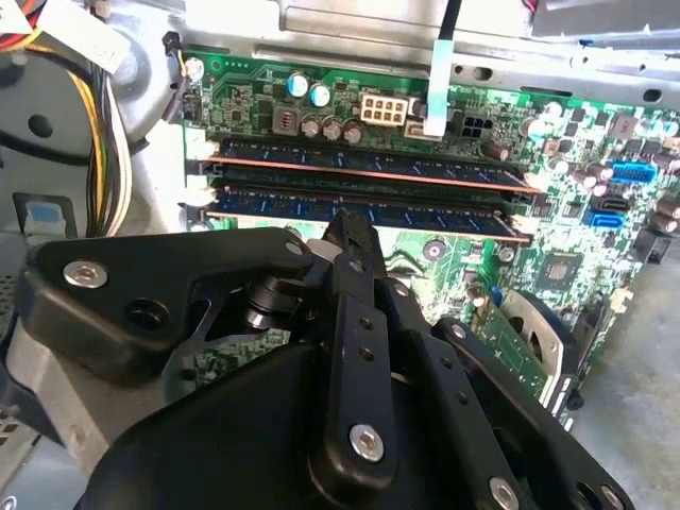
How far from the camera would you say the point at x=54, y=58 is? It's 0.157 m away.
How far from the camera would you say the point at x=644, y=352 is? It's 0.228 m away.
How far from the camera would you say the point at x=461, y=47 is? It's 0.188 m away.
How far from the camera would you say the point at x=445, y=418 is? It's 0.075 m away.
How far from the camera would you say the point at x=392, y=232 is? It's 0.211 m away.
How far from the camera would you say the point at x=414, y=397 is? It's 0.086 m away.
